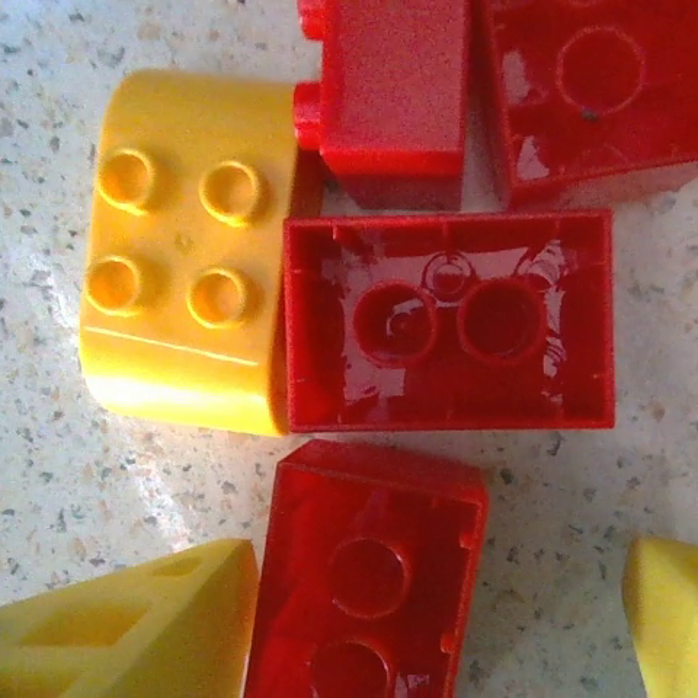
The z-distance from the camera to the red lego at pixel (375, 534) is 84 mm.
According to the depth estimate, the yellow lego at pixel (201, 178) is 87 mm from the camera.
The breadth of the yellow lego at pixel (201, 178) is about 31 mm.
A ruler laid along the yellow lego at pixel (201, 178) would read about 58 mm.
